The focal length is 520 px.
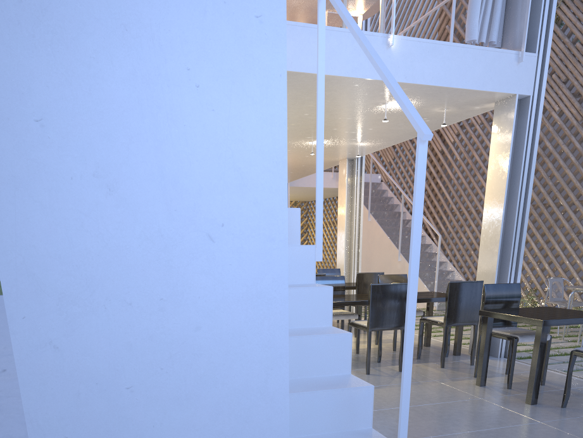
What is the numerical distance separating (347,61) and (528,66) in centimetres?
90

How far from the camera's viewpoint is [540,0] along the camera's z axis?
283 cm

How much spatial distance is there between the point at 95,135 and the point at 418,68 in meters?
2.40

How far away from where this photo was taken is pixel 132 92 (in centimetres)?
37

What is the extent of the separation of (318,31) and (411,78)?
51.0 inches

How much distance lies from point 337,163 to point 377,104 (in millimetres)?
1904

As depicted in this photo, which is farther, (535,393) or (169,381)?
(535,393)

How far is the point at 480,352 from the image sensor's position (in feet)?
7.12

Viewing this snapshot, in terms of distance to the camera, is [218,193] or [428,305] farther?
[428,305]

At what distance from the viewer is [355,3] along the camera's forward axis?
282 cm

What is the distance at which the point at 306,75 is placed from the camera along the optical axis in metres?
2.49

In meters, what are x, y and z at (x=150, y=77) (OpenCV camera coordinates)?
(-0.09, -0.08, 0.38)

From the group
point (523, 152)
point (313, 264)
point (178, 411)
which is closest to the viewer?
point (178, 411)

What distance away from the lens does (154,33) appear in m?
0.38

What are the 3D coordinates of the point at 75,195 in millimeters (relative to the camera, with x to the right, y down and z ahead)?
(-136, -13, 357)

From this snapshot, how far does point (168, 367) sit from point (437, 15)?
253 inches

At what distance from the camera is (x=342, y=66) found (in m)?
2.50

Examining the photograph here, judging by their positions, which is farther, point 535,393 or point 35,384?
point 535,393

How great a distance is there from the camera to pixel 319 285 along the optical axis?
1.27m

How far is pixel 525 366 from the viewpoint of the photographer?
8.28 ft

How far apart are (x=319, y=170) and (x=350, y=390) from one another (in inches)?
22.6

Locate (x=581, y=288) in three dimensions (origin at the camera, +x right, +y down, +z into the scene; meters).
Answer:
(1.79, 0.40, 3.30)

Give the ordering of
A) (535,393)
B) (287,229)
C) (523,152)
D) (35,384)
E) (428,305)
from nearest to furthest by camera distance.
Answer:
(35,384) < (287,229) < (535,393) < (523,152) < (428,305)
